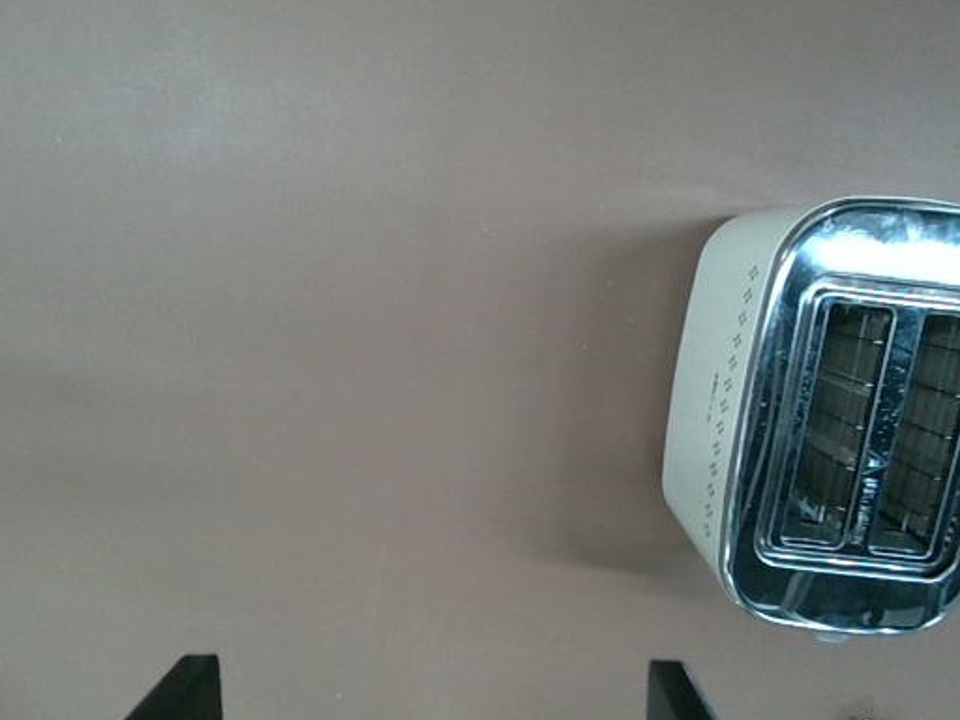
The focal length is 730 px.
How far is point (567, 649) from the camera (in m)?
0.625
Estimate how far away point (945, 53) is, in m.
0.526
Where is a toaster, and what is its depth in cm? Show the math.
Position in the image: (861, 342)
Opposite edges: (791, 625), (893, 200)
Span in pixels = √((893 - 791)² + (625 - 200)²) = 437 px
Actual span ≈ 24.5 cm
Depth = focal length · actual span / span in pixels = 730 · 24.5 / 437 = 40.9 cm
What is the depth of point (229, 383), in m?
0.579
